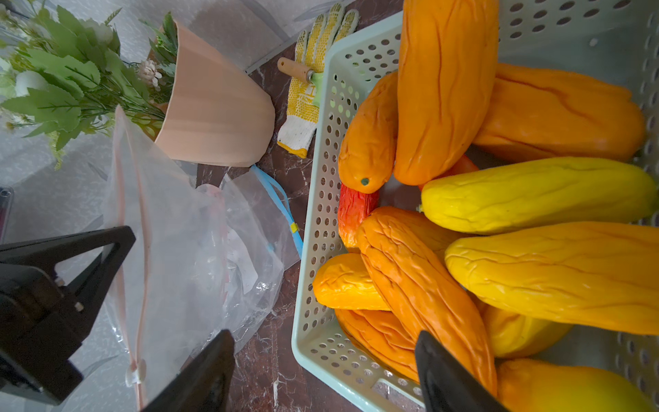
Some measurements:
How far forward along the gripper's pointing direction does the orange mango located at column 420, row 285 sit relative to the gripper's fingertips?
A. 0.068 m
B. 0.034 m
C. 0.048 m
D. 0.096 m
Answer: A. 0.068 m
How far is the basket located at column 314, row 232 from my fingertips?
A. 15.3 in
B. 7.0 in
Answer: B. 7.0 in
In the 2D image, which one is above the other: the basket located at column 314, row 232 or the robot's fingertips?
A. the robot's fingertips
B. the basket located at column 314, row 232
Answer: B. the basket located at column 314, row 232
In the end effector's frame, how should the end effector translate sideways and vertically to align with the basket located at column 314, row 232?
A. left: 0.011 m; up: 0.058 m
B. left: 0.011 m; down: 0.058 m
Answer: B. left: 0.011 m; down: 0.058 m
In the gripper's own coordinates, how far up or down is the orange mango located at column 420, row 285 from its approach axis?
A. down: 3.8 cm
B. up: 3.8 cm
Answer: A. down: 3.8 cm
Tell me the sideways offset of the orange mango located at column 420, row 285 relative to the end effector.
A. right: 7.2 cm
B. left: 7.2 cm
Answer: A. right: 7.2 cm
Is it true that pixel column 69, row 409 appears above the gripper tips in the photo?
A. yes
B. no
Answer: B. no
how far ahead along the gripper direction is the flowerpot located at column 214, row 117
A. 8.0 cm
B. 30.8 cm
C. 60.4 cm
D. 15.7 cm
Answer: B. 30.8 cm
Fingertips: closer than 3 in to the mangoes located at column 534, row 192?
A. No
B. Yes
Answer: A. No
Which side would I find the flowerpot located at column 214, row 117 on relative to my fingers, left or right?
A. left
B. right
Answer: A. left
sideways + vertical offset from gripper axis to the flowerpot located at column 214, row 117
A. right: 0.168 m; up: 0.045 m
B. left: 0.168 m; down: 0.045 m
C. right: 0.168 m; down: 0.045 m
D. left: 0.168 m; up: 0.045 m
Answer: D. left: 0.168 m; up: 0.045 m
